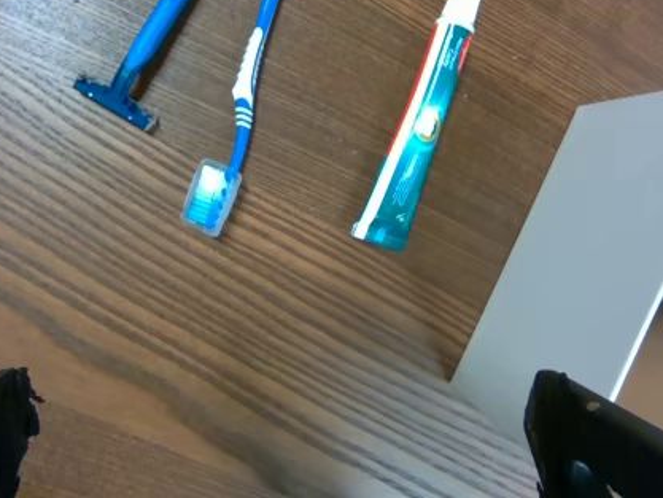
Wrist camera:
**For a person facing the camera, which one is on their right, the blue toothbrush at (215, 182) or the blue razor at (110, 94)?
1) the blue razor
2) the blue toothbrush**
1

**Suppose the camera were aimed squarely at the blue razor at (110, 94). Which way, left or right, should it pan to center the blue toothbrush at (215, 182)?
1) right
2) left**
1

